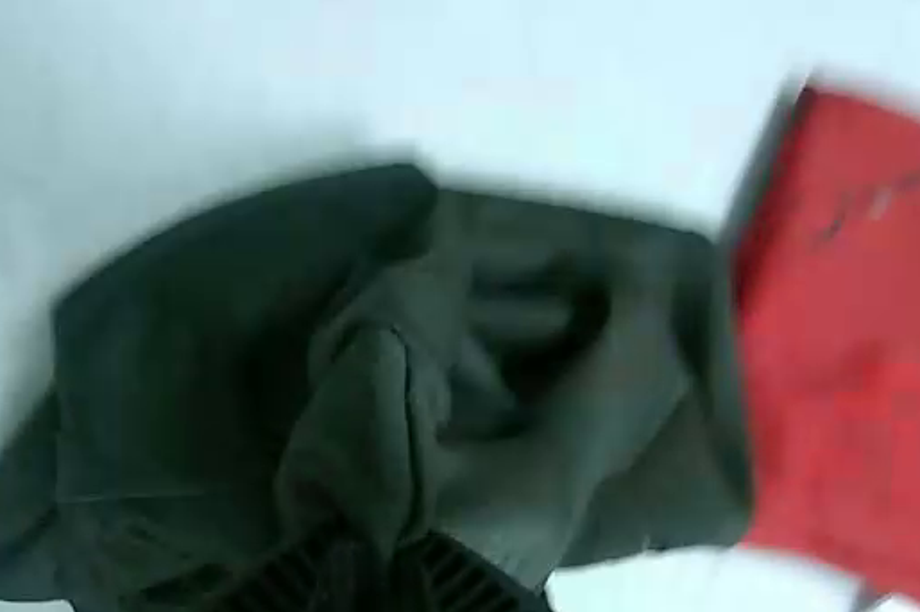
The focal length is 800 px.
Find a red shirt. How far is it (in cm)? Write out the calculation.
Pixel: (863, 351)
Endpoints: (851, 92), (851, 571)
Apparent span = 571 - 92 = 479 px
True span ≈ 14.4 cm
Depth = focal length · true span / apparent span = 800 · 14.4 / 479 = 24.1 cm
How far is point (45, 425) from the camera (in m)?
0.212
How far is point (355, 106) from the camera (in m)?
0.235
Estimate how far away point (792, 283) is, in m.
0.235
